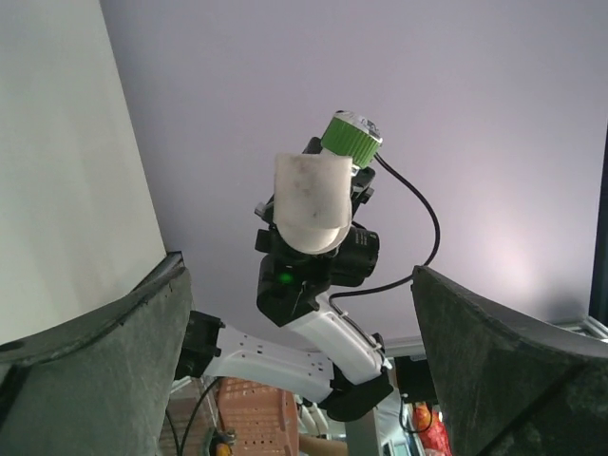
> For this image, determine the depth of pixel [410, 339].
Maybe 88.6cm.
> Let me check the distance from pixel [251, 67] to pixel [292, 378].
About 57.3cm, straight-line.
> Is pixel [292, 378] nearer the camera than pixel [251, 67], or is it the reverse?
It looks like pixel [292, 378] is nearer.
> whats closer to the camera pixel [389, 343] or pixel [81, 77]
Pixel [81, 77] is closer.
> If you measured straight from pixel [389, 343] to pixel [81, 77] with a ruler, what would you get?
roughly 80.8cm
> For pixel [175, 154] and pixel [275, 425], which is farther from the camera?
Pixel [275, 425] is more distant.
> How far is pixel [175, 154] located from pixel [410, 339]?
approx 68.3cm
